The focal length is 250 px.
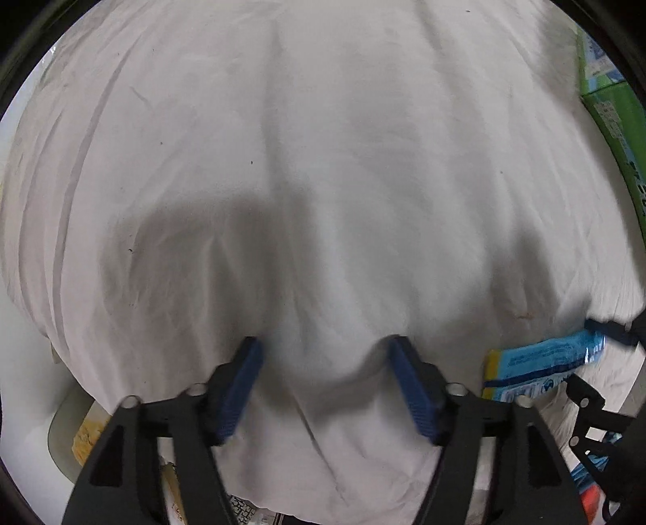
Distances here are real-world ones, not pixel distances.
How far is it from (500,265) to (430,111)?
0.283ft

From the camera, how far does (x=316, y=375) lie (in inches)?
4.52

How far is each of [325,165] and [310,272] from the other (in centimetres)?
4.7

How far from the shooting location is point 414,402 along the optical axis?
0.079 meters

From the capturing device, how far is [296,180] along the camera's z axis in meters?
0.101

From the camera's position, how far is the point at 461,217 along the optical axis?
103 millimetres

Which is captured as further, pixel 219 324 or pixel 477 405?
pixel 219 324

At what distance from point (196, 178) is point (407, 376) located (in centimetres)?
12.9

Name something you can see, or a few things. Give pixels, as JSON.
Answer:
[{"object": "blue snack packet", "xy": [541, 363]}]

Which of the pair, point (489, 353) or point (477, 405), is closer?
point (477, 405)

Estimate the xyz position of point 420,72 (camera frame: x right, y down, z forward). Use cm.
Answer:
(5.0, -10.5, 9.1)

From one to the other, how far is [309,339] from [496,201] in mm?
117

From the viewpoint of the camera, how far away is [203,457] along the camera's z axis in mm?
43

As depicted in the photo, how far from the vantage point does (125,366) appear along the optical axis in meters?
0.119

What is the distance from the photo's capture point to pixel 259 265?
10.8 cm

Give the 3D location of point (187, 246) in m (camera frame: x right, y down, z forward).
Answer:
(-0.067, -0.013, 0.106)

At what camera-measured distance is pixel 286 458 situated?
0.415ft
